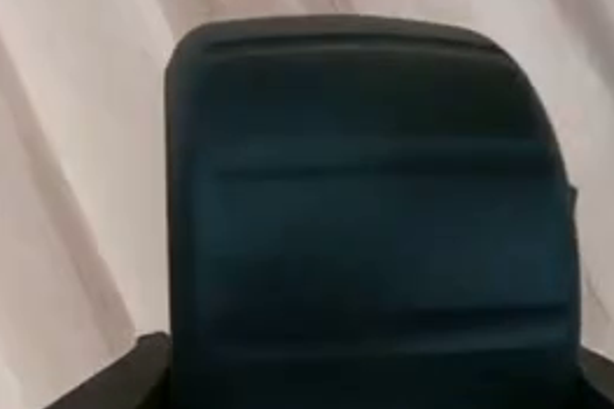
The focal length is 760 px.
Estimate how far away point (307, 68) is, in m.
0.09
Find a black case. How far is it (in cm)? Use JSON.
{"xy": [204, 393], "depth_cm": 8.2}
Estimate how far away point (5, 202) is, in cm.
23.1
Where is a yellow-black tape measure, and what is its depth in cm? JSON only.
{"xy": [367, 272], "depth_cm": 8.3}
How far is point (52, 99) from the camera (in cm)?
22.7
